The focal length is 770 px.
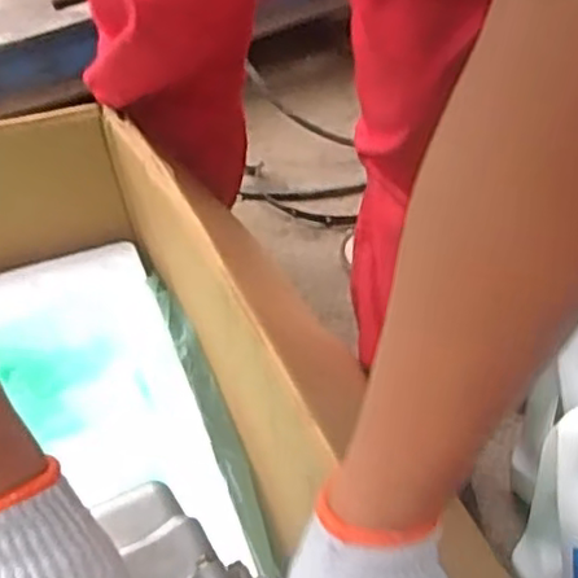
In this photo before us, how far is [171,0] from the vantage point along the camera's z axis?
0.629m

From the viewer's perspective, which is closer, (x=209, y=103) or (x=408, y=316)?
(x=408, y=316)

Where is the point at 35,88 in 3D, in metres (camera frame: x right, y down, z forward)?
(-0.398, -0.314, 1.387)

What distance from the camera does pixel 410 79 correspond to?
49.0cm

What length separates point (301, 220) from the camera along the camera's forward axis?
48.46 inches

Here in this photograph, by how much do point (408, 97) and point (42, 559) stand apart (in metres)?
0.339

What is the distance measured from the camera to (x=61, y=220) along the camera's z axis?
2.939ft

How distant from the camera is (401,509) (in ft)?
0.986

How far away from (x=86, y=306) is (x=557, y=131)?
0.683 m

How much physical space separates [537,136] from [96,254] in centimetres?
69.4

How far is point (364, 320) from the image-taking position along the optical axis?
73.7 cm

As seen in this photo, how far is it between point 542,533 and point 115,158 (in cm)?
57.8

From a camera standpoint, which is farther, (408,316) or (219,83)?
(219,83)

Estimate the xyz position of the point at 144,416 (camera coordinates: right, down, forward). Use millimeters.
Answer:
(-143, 132, 797)

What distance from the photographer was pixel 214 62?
0.775 m

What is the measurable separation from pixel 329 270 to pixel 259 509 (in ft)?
1.824

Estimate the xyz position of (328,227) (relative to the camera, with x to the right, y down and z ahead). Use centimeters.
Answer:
(6.5, -9.1, 120.8)

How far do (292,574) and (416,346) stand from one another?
123 millimetres

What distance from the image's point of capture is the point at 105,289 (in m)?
0.868

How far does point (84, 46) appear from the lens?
4.683ft
